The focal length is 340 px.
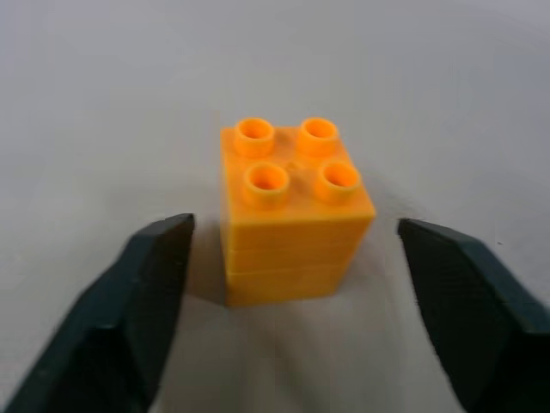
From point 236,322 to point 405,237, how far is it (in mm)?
53

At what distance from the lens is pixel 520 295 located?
0.200 ft

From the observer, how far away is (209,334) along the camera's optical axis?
0.295 feet

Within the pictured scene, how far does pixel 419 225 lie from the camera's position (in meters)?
0.09

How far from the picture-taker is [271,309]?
0.322 feet

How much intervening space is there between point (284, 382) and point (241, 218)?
4.5 cm

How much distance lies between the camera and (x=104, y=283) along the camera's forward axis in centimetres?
6.5

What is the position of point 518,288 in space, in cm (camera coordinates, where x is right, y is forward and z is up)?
(4.5, 6.2, -1.5)

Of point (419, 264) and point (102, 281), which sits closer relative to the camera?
point (102, 281)

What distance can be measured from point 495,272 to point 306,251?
4.0 centimetres

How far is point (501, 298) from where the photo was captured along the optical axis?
2.39 inches

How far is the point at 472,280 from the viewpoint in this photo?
0.07 m

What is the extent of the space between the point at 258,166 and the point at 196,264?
4.0cm

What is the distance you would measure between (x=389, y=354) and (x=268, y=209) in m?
0.05

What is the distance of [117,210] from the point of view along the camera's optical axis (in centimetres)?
10.7

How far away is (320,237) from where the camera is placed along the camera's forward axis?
0.08 m

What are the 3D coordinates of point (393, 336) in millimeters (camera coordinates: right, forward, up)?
(32, 92, -35)

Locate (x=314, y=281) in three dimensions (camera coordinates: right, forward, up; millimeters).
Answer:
(11, 94, -21)

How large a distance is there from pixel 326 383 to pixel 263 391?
1.6 centimetres

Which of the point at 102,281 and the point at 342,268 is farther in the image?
the point at 342,268

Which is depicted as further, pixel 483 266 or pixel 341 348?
pixel 341 348
